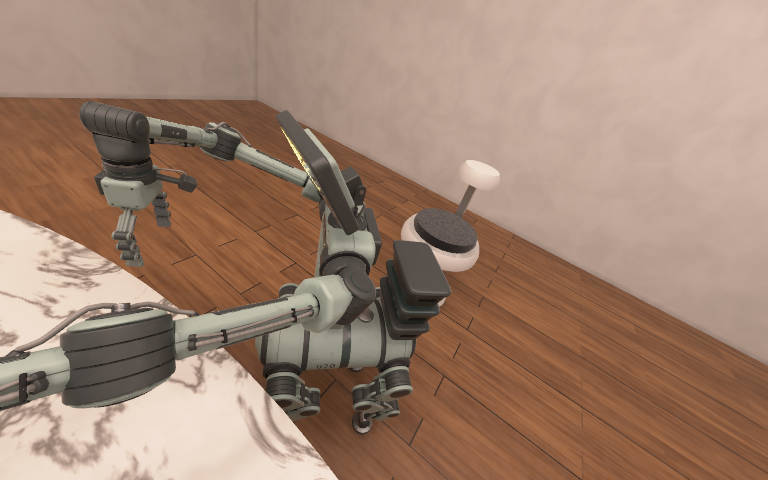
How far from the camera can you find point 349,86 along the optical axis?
12.119 feet

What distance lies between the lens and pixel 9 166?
1.946 m

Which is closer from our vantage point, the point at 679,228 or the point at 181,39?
the point at 679,228

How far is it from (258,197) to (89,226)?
1070 millimetres

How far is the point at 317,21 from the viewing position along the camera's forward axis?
359.2 centimetres

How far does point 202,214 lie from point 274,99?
3.257 metres

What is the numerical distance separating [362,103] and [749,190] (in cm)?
378.4

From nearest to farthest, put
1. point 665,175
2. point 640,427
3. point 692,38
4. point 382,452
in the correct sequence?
point 382,452 → point 640,427 → point 692,38 → point 665,175

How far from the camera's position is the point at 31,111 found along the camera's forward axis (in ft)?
8.474

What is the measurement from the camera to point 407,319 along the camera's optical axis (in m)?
0.856

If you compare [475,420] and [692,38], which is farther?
[692,38]

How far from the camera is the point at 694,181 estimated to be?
7.533ft

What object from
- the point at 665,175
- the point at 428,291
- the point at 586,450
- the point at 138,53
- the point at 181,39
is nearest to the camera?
the point at 428,291

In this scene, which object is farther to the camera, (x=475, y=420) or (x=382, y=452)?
(x=475, y=420)

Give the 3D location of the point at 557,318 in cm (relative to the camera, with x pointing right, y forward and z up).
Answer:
(140.0, 222.1, -63.3)

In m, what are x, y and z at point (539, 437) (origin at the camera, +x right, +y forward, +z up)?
(0.802, 1.420, -1.019)

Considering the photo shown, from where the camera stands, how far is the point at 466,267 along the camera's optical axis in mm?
1647

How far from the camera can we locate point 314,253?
81.46 inches

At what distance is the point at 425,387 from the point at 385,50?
3.527 metres

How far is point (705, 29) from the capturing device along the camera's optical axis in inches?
78.08

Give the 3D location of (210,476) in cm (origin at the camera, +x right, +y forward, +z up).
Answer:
(-28.0, 44.5, -38.2)

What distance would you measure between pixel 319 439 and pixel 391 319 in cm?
70.9

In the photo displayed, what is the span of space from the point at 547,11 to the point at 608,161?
142.8 cm
